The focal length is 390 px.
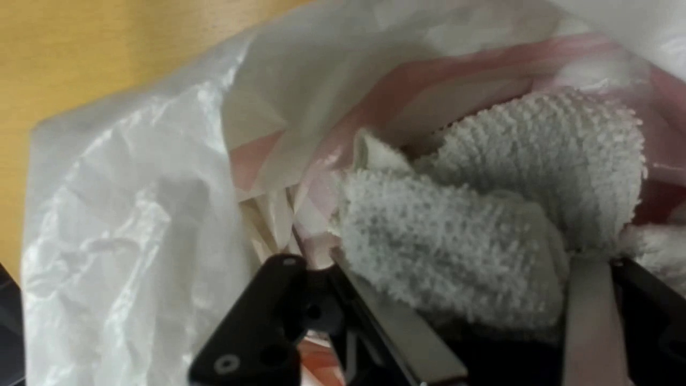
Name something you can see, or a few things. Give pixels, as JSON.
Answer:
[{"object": "towel", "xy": [504, 215]}, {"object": "plastic bag", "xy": [129, 215]}]

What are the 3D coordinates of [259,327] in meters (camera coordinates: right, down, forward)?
(-0.021, 0.032, 0.095)

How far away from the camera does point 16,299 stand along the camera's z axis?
0.766m

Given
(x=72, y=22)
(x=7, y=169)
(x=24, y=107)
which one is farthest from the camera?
(x=7, y=169)

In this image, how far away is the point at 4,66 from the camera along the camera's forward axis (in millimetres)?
334

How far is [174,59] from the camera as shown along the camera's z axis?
0.255m

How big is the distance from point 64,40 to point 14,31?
0.056 m

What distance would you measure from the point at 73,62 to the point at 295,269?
287mm

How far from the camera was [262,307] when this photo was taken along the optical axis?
10.2 centimetres

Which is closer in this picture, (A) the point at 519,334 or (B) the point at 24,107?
(A) the point at 519,334

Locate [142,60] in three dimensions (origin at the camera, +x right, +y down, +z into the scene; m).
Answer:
(-0.137, -0.091, 0.267)

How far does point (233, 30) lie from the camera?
22.4cm

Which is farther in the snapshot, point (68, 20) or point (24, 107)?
point (24, 107)

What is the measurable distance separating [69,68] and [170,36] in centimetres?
11.5

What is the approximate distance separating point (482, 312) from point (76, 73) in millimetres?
336

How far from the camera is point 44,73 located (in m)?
0.317

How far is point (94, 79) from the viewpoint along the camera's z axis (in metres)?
0.297

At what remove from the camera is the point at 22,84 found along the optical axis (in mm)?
337
